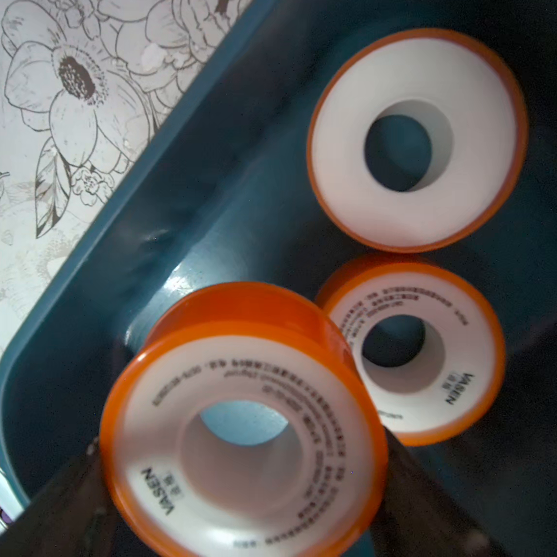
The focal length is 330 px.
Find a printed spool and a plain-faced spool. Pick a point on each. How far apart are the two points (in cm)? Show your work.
Printed spool: at (460, 361), depth ≈ 12.4 cm
Plain-faced spool: at (342, 145), depth ≈ 12.2 cm
Difference in the image plane ≈ 8.8 cm
Depth difference = 12.4 − 12.2 = 0.2 cm
Total distance = √(difference in the image plane² + depth difference²) = √(8.8² + 0.2²) = 8.8 cm
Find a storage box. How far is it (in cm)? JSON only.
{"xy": [93, 255], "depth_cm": 10.6}
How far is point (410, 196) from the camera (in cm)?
12.1
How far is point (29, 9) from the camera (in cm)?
16.7
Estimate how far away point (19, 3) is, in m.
0.167
